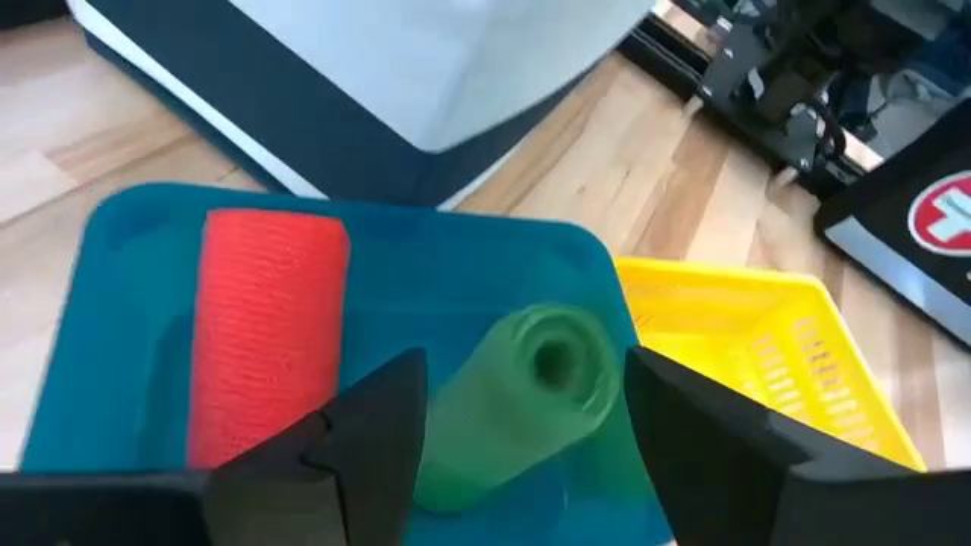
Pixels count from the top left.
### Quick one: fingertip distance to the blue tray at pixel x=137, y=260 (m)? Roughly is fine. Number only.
0.14

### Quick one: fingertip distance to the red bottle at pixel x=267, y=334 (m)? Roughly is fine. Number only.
0.08

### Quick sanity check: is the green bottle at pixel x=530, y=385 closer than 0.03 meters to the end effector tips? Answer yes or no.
yes

